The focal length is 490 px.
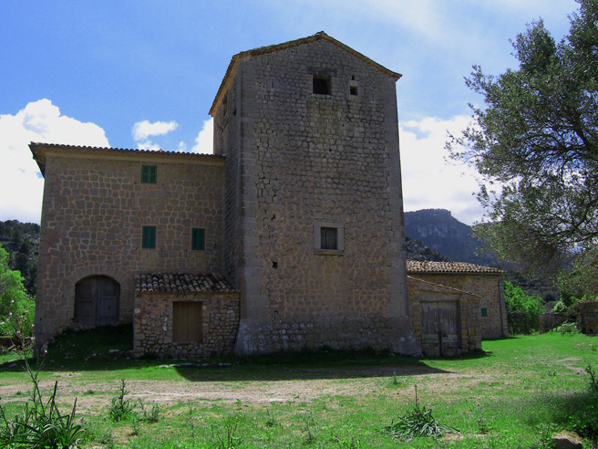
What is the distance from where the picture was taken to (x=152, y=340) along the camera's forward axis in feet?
52.9

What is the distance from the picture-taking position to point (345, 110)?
19221 mm

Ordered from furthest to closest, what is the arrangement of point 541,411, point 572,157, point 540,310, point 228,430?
1. point 540,310
2. point 572,157
3. point 541,411
4. point 228,430

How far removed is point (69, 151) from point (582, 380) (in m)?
17.7

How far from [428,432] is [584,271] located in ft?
21.6

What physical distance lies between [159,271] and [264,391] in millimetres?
9246

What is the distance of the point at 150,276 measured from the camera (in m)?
17.9

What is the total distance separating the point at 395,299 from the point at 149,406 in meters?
11.9

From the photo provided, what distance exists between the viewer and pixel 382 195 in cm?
1918

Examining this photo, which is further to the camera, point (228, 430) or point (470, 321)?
point (470, 321)

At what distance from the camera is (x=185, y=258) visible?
19239 millimetres

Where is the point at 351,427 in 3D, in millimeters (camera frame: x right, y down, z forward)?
(745, 2895, 7093)

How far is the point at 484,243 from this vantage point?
38.7 feet

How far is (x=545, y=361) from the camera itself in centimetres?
1628

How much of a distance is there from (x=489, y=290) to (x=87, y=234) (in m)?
22.6

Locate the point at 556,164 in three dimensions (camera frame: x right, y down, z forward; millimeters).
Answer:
(5371, -1249, 10482)

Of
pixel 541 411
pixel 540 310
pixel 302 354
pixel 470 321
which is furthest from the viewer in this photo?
pixel 540 310

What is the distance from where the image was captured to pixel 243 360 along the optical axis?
52.1 ft

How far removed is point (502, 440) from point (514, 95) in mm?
6967

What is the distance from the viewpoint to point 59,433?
5723 mm

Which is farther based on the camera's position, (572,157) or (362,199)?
(362,199)

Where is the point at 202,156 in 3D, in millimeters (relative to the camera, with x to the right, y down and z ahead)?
(-3853, -2720, 19651)
